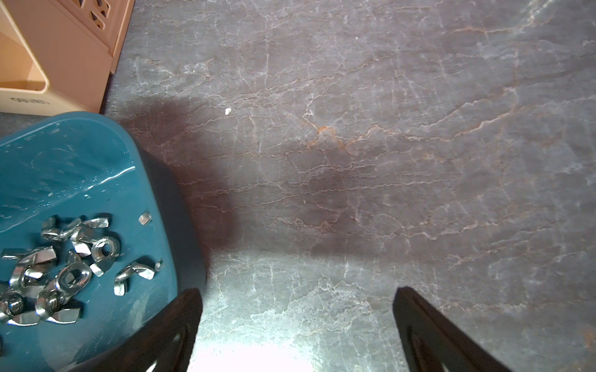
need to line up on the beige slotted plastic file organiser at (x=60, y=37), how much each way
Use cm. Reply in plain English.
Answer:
Approximately 18.8 centimetres left and 11.0 centimetres up.
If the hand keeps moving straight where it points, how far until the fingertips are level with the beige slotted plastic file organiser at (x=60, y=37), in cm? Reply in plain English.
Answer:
About 13.2 centimetres along the axis.
